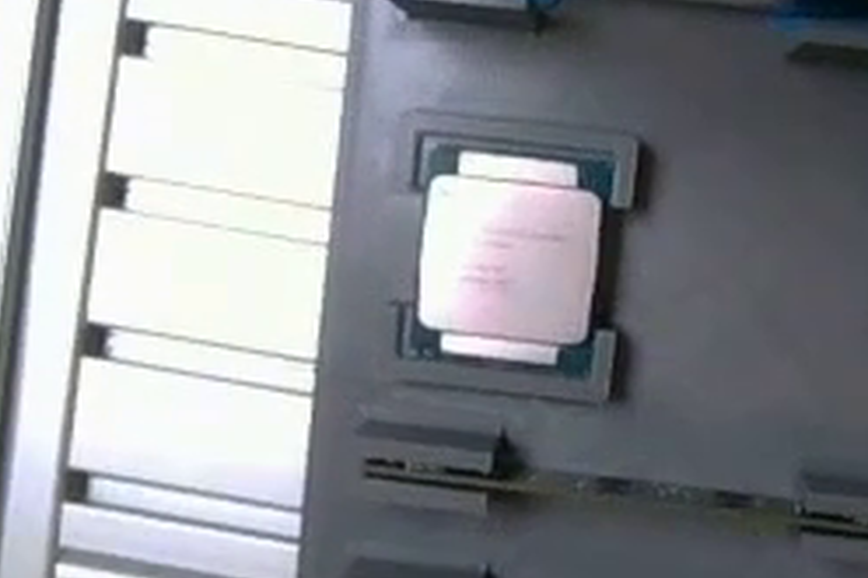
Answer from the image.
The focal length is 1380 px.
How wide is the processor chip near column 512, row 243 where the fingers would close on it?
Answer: 1.7 inches.
